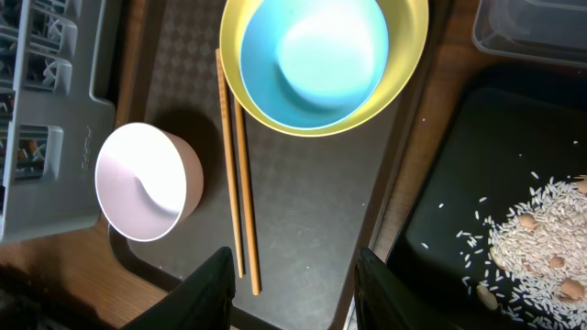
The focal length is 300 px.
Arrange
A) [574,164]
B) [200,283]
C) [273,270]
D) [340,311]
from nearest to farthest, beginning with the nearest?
[200,283]
[574,164]
[340,311]
[273,270]

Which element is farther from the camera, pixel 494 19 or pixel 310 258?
pixel 310 258

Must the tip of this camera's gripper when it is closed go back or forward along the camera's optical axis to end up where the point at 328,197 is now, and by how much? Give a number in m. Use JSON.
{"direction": "forward", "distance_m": 0.187}

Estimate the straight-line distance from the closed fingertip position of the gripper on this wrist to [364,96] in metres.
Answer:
0.19

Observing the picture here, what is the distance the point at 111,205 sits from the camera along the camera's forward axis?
317 millimetres

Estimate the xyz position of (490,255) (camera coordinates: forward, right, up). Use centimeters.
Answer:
(23.9, 16.1, -7.4)

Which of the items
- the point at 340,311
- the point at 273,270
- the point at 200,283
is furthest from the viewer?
the point at 273,270

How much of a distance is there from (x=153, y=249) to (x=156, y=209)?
5.4 cm

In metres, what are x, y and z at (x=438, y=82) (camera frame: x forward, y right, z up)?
(0.246, 0.123, 0.067)

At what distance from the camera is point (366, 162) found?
10.57 inches

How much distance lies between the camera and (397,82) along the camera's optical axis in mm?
241

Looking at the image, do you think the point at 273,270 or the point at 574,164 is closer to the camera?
the point at 574,164

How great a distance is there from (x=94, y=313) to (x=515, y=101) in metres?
0.53

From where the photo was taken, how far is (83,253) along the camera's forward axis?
398 mm

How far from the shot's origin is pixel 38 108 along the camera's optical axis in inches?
11.48

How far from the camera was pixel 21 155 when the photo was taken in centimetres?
29.2

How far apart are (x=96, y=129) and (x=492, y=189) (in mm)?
413

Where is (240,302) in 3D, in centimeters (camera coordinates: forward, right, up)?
(32.0, -5.4, -15.0)

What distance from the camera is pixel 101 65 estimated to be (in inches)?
13.33

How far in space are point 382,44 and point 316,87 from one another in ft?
0.24

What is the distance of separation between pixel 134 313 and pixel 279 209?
0.810 ft

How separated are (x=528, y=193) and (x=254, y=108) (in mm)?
236

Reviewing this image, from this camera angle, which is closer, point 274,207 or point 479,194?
point 479,194

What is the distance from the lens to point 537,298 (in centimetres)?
22.9

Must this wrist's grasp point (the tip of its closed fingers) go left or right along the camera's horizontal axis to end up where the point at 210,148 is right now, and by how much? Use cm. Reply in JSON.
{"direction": "left", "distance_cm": 8.6}

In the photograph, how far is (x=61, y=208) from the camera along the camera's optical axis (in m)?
0.34

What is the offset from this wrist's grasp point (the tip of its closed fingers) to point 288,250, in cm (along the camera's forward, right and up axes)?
(20.4, -0.2, -5.3)
